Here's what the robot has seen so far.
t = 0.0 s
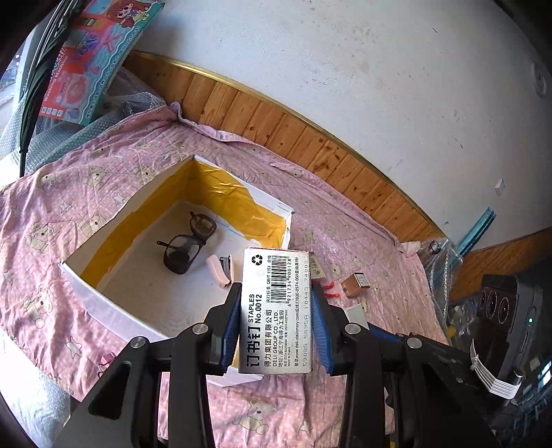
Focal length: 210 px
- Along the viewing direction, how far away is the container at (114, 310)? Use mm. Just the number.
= 144
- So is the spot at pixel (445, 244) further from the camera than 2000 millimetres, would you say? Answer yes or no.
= No
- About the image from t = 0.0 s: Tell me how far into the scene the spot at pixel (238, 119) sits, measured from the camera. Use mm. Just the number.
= 674
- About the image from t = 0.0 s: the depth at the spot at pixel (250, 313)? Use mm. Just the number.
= 100
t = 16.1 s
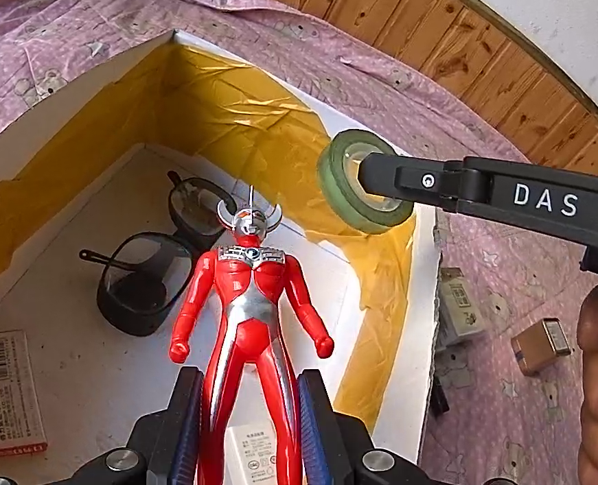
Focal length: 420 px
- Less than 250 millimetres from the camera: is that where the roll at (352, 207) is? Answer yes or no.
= Yes
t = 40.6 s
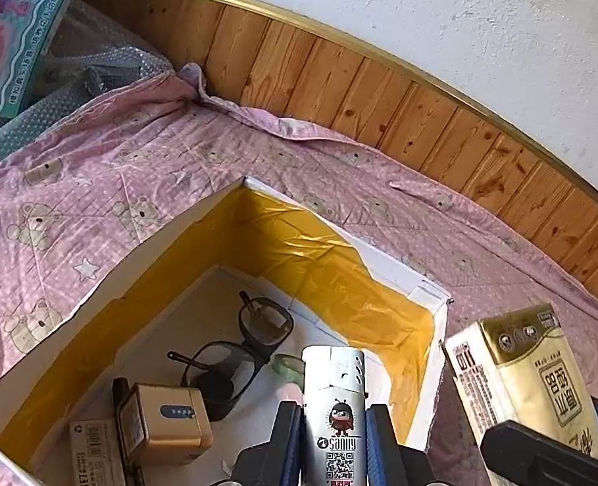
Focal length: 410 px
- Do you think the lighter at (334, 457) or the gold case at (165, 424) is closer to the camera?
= lighter
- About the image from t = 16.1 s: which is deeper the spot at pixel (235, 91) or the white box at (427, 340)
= spot at pixel (235, 91)
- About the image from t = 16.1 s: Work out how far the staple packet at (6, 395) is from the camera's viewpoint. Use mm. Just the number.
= 174
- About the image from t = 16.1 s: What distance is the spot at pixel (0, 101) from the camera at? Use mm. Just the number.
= 296
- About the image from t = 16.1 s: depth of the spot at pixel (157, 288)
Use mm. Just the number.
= 266
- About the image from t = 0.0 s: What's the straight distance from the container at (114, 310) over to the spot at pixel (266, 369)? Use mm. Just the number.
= 155
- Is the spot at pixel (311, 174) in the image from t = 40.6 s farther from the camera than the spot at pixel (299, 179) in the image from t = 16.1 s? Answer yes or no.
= Yes
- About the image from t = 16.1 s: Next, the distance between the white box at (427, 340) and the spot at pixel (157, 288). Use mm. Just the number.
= 173
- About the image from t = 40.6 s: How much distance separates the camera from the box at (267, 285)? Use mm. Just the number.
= 420
